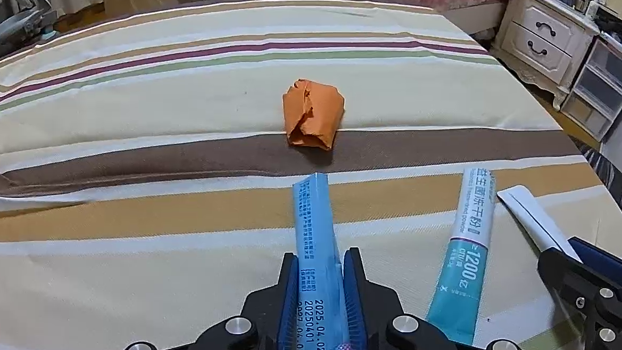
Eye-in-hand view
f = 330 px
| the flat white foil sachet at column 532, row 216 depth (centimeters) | 14.9 |
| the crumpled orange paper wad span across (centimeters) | 3.4 |
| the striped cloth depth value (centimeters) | 13.9 |
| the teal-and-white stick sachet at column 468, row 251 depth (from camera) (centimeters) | 13.1 |
